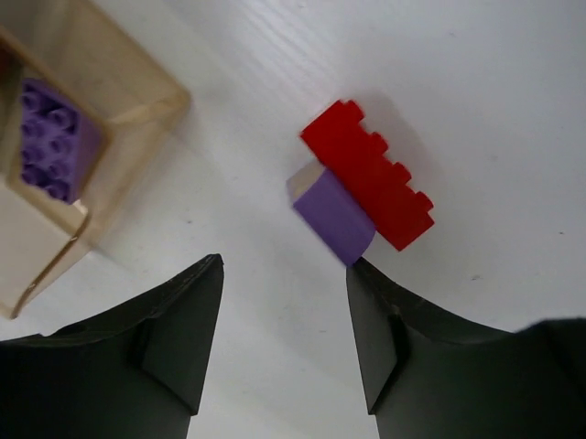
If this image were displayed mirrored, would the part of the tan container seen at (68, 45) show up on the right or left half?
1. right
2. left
1
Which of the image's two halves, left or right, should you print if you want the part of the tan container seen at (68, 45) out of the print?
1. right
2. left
1
